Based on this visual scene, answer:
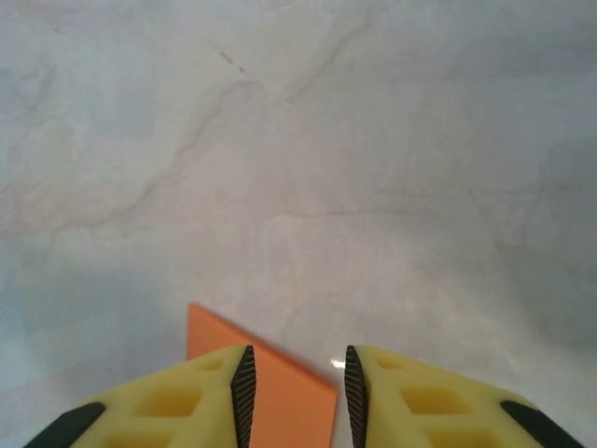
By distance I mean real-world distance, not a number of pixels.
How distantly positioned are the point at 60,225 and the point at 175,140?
0.17 metres

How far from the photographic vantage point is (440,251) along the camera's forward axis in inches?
4.57

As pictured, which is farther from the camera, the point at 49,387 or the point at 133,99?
the point at 49,387

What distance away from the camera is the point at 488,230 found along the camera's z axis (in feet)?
0.35

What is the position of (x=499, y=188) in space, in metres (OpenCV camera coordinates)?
(0.059, -0.011, 0.104)

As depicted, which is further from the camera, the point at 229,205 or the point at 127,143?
the point at 127,143

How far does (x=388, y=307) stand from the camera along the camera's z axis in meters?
0.13

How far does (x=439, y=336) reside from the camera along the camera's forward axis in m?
0.12

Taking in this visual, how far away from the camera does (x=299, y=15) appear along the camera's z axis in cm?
13.8

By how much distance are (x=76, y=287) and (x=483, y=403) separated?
0.31 metres

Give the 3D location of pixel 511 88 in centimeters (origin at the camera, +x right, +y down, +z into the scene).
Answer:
(6.0, -3.8, 10.0)

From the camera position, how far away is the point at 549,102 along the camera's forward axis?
9.5 cm

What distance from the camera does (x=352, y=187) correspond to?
133 mm

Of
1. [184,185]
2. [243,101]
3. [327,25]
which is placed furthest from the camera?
[184,185]

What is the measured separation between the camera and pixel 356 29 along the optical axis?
0.12 meters

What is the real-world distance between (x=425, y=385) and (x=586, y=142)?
2.91 inches

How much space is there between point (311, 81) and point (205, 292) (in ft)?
0.38
